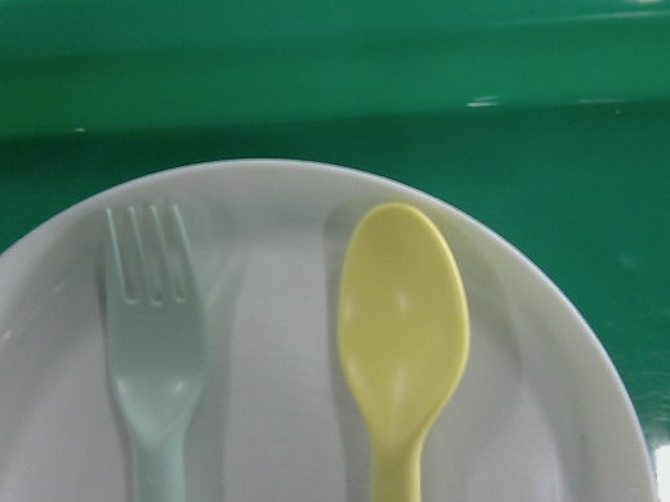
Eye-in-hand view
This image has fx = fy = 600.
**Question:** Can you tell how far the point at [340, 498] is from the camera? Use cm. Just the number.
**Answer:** 15.5

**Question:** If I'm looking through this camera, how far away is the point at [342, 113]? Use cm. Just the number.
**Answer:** 16.0

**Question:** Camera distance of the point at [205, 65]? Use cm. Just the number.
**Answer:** 13.8

